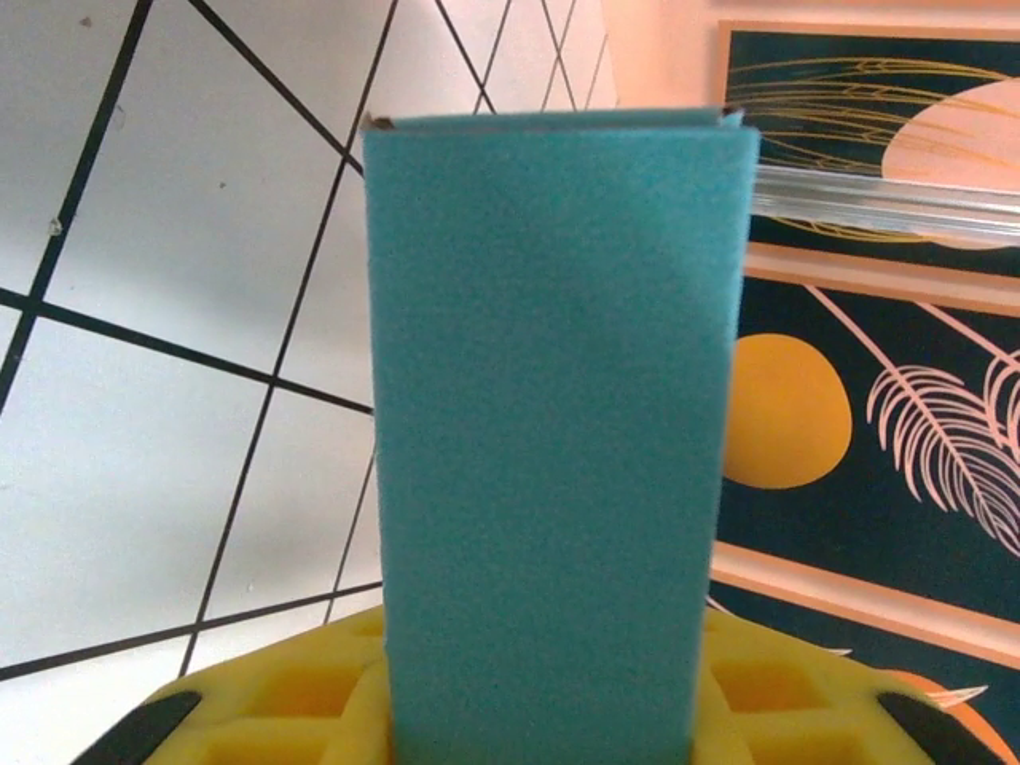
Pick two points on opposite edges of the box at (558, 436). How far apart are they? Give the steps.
True size ≈ 2.7 cm
Edges: (376, 436), (722, 436)
Size in pixels = 722 − 376 = 346 px
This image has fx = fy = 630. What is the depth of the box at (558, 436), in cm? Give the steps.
Depth = focal length × true size / size in pixels = 630 × 2.7 / 346 = 4.9 cm
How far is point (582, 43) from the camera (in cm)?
52.6
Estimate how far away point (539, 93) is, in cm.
45.8
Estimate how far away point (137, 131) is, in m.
0.177
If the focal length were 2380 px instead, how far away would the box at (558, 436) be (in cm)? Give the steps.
Depth = focal length × true size / size in pixels = 2380 × 2.7 / 346 = 18.6 cm
